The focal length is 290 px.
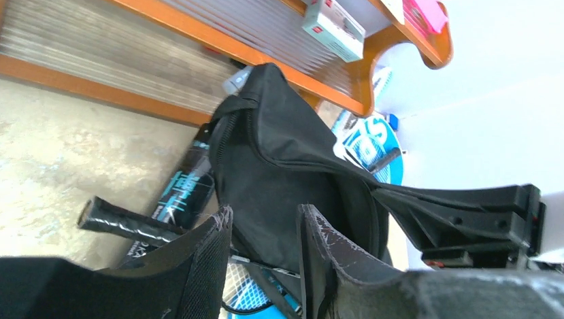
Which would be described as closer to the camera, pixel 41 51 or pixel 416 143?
pixel 41 51

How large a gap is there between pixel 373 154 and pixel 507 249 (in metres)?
0.59

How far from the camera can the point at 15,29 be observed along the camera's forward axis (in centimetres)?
33.4

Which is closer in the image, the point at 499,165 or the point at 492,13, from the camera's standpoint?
the point at 492,13

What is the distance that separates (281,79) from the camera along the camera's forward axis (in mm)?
230

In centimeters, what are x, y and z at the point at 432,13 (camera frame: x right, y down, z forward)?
(21.2, -20.5, 40.5)

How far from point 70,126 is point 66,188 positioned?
2.93 inches

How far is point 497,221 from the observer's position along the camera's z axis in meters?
0.22

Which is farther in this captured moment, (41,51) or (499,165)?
(499,165)

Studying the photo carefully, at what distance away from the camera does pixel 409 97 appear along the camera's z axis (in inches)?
32.46

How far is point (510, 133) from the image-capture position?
746 mm

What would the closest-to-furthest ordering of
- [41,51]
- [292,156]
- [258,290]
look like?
[292,156] < [41,51] < [258,290]

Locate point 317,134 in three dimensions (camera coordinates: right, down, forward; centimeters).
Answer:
(3.0, -2.1, 24.6)

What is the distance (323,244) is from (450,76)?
76.5cm

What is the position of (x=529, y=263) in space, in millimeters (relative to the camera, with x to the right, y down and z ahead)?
(188, 79, 216)

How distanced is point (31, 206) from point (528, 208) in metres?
0.47

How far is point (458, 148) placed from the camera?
2.739ft

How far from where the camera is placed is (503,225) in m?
0.22

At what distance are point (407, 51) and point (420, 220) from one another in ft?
1.48

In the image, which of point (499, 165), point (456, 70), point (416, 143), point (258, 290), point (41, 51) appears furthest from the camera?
point (416, 143)

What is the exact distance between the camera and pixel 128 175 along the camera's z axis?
1.265 feet

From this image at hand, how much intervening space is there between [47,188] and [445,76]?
0.80m

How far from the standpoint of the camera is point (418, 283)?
0.105 feet
